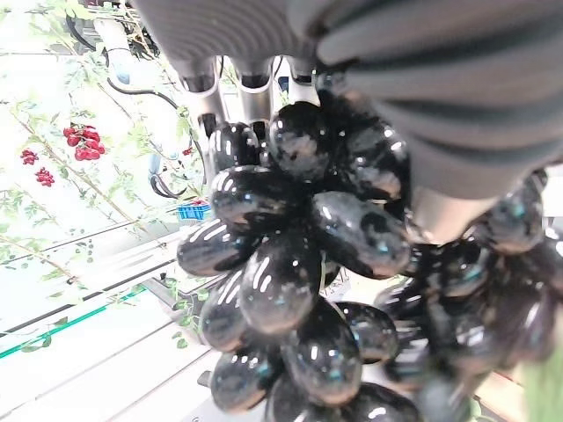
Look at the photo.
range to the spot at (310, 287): 6.4 cm
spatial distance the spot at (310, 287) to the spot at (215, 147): 6.4 cm
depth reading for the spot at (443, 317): 11.4 cm
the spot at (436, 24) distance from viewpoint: 3.6 cm
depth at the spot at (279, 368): 7.4 cm
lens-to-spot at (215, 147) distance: 9.9 cm
